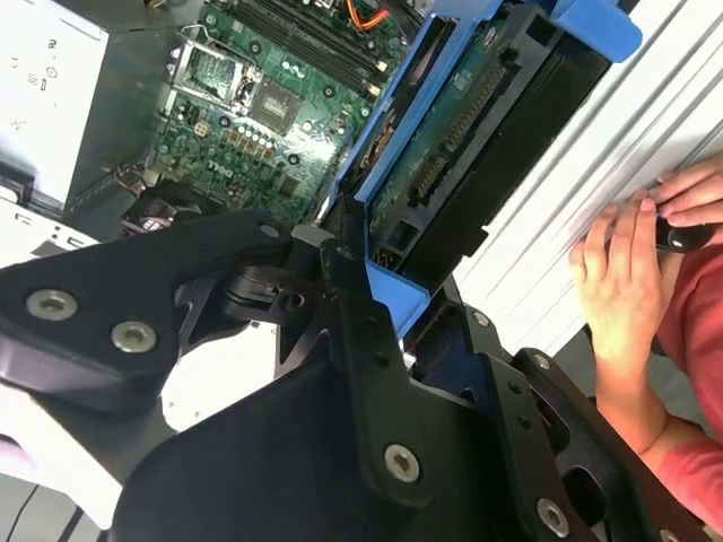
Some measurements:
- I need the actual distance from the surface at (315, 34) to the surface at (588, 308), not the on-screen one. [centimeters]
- 42.3 cm
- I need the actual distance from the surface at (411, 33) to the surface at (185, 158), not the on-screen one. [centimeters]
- 25.7 cm
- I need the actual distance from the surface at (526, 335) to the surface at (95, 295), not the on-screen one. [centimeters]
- 58.0 cm
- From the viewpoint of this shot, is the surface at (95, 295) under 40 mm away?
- no
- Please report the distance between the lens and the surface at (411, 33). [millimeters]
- 333 mm
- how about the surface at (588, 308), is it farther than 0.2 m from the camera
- yes
